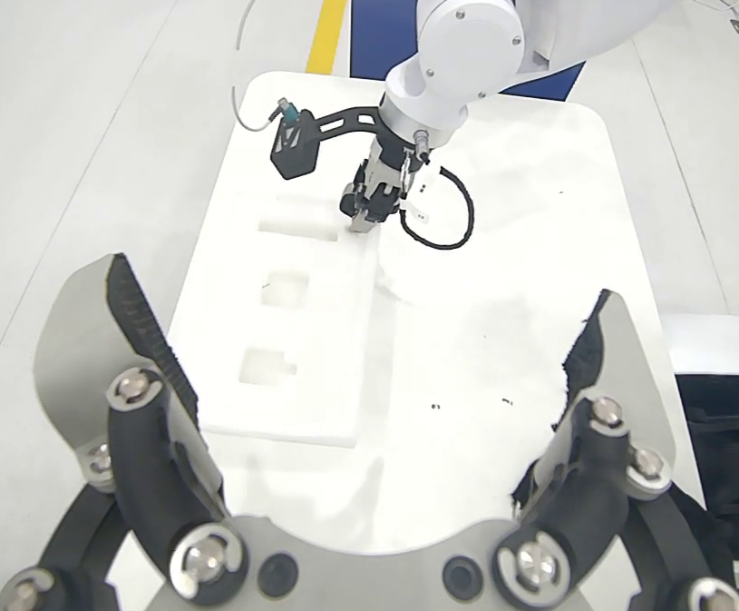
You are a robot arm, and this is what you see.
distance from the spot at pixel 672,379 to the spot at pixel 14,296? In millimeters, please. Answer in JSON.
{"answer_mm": 1474}

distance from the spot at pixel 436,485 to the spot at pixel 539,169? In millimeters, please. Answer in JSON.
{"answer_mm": 476}

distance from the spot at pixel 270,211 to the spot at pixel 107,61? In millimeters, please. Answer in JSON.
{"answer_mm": 1561}

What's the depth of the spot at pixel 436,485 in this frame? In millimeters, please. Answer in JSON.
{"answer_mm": 448}

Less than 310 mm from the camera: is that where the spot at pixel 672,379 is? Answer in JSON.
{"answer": false}

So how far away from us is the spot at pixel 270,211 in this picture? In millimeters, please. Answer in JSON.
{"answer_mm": 541}

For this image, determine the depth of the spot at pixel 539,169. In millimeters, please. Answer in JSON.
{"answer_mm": 645}

